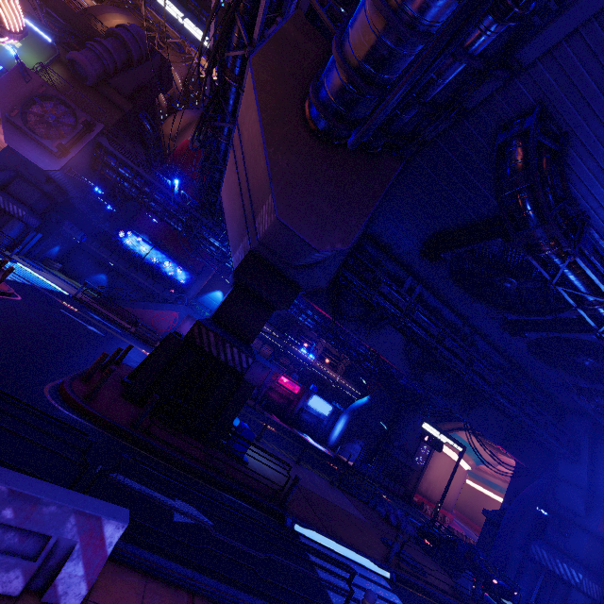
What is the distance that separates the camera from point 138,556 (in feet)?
15.5

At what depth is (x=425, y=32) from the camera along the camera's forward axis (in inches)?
245

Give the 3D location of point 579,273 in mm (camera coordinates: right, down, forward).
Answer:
(7643, -792, 8305)

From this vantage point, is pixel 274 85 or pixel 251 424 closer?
pixel 274 85

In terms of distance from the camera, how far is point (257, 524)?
16.8 feet

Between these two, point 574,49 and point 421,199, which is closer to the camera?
point 574,49

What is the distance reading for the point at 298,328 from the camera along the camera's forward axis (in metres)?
45.2

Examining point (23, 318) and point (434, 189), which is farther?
point (23, 318)

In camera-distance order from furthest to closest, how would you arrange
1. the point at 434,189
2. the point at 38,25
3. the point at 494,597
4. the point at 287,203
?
the point at 38,25, the point at 494,597, the point at 434,189, the point at 287,203

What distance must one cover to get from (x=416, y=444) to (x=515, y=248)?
35.2 m

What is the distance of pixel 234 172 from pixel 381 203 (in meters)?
6.98

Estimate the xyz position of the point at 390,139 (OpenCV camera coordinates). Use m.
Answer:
(2.78, -5.13, 9.52)

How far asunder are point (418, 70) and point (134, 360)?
19.0 meters

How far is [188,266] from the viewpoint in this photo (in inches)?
1876

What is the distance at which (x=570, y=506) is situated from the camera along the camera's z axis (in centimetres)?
1997

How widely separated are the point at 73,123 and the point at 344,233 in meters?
28.6

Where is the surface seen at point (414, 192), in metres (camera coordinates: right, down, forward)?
(4.68, -4.52, 12.52)

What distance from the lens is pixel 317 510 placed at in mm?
12242

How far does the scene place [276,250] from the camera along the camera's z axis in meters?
11.6

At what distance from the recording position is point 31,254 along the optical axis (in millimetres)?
30016

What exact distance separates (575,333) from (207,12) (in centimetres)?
6767

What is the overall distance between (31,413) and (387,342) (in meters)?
18.4

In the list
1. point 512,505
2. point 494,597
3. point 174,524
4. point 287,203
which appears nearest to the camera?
point 174,524
